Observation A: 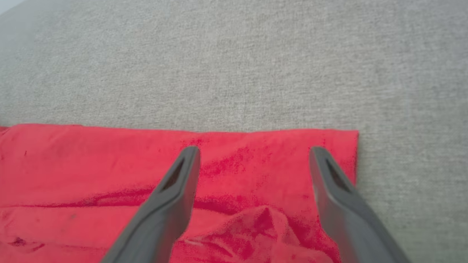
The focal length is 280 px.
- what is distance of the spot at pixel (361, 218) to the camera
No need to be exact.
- 3 in
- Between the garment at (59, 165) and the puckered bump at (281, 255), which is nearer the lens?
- the puckered bump
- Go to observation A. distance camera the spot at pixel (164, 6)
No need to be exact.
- 11 in
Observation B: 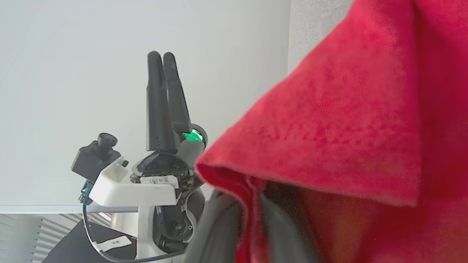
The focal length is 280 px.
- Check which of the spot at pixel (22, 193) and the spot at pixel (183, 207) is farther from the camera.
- the spot at pixel (22, 193)
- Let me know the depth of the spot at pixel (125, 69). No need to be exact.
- 27 in
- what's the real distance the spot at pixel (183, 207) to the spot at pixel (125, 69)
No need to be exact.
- 21 in
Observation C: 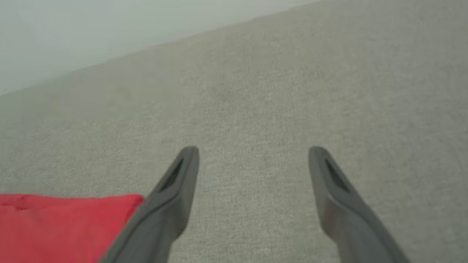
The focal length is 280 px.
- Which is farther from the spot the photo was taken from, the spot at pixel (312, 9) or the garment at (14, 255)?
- the spot at pixel (312, 9)
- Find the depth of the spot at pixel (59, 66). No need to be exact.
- 29 in
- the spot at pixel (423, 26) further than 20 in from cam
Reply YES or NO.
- NO
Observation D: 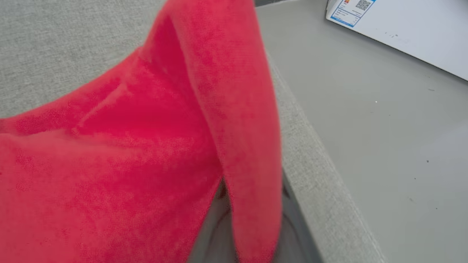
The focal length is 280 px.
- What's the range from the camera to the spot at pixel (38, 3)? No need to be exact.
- 8 in
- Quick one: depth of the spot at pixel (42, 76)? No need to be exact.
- 7 in
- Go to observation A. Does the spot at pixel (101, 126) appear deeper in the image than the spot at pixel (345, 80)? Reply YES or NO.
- YES
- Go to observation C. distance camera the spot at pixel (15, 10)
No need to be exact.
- 25 in
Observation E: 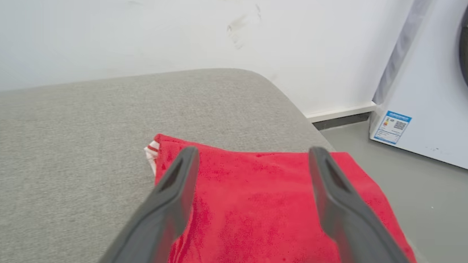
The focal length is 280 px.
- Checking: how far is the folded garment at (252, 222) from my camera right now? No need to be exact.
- 8 in
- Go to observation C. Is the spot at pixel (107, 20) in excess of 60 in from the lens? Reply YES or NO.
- NO
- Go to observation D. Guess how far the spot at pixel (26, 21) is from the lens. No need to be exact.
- 7 in
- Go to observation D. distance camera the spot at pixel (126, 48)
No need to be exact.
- 8 in
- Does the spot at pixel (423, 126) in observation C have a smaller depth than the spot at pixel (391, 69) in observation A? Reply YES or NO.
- NO
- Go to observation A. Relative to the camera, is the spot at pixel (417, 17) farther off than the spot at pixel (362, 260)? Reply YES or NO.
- YES
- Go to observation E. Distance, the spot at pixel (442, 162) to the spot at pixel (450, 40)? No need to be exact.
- 17 in
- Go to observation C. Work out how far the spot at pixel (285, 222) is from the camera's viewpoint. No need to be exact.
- 8 in
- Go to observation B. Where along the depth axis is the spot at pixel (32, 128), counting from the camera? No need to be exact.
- 28 in
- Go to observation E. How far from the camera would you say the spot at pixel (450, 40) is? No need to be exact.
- 24 in
